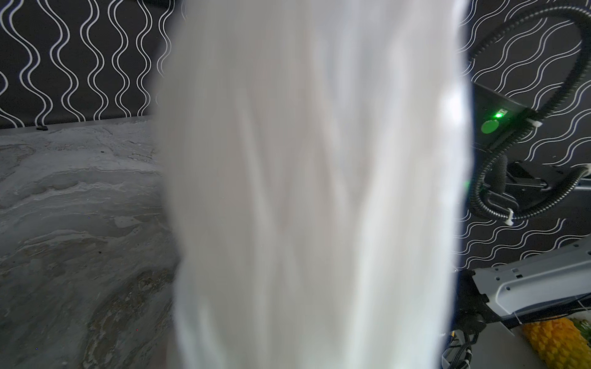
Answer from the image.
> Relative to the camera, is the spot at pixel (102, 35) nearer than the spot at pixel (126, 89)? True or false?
true
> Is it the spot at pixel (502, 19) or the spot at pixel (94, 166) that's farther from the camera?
the spot at pixel (502, 19)
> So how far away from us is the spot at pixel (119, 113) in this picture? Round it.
0.45 meters
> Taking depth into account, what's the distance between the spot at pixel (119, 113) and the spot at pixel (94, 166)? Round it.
0.15 meters
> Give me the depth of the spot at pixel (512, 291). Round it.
0.37 meters
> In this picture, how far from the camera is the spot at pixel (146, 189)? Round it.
0.38 meters
